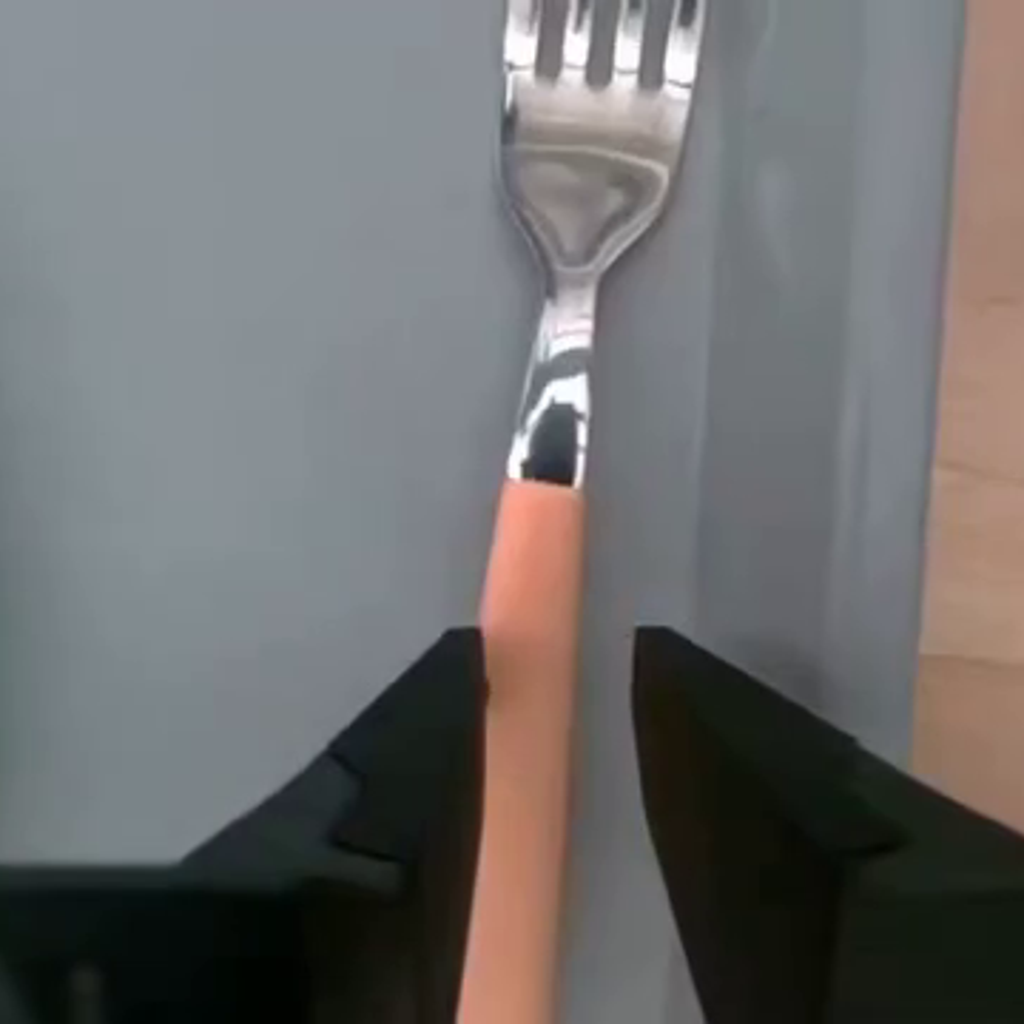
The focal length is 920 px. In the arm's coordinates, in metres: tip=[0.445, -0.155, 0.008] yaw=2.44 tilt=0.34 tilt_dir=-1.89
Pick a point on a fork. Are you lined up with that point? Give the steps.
Fork: pixel (590, 129)
Spot straight below the gripper: (571, 668)
Offset right in the image ≈ 0.001 m
Offset up in the image ≈ 0.067 m
Image right, in the arm's axes = (cos(yaw), sin(yaw)) = (cos(2.44), sin(2.44)) = (-0.764, 0.645)
Image up, in the arm's axes = (-sin(yaw), cos(yaw)) = (-0.645, -0.764)
Move = offset right · image right + offset up · image up = 0.001 · (-0.764, 0.645) + 0.067 · (-0.645, -0.764) = (-0.044, -0.051) m
Goal = tip + move = (0.445, -0.155) + (-0.044, -0.051) = (0.401, -0.206) m
Distance to move = √((-0.044)² + (-0.051)²) = 0.067 m
Lined up (within 0.02 m)? 0.067 ≥ 0.02, so no
